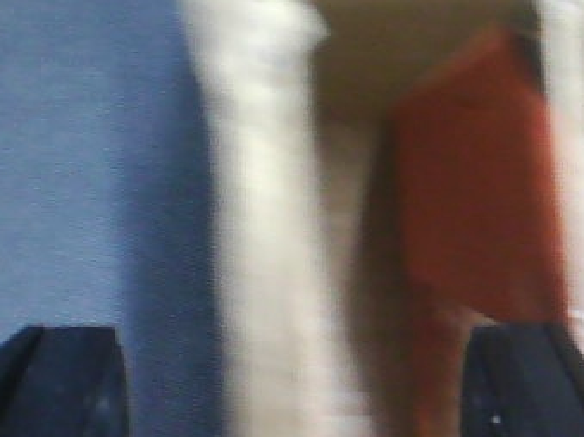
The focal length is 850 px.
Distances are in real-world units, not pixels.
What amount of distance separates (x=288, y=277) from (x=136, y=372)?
0.607ft

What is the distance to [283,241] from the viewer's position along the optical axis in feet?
0.384

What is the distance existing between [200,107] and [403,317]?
0.102 m

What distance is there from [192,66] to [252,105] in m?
0.190

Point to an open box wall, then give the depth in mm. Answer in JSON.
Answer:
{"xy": [255, 210], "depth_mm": 117}

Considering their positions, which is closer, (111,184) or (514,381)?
(514,381)

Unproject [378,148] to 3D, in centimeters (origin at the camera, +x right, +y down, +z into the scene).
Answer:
(3.1, -2.5, 30.6)

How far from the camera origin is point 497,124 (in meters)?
0.177

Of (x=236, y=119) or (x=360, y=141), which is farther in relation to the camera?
(x=360, y=141)

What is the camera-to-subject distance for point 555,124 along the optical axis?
0.483ft

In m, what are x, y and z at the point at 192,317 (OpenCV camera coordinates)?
(-0.034, 0.033, 0.292)

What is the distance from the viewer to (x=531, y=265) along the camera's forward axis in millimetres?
161

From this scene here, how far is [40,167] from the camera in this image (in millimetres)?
294

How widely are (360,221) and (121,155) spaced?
0.087 meters

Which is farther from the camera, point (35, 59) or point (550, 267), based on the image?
point (35, 59)

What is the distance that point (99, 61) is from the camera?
29.7 cm

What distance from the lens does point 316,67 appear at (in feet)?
0.881

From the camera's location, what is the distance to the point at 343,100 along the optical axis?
29.3cm
